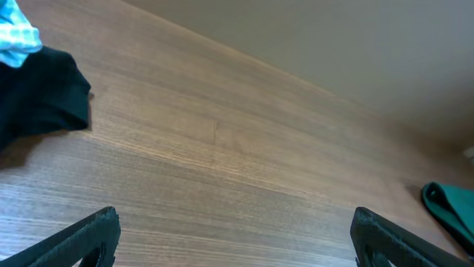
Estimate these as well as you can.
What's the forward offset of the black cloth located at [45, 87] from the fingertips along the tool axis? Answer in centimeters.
Looks like 16.7 centimeters.
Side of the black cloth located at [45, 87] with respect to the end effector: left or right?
Should be left.
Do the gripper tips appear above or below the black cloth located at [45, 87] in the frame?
In the frame, the gripper tips are below the black cloth located at [45, 87].
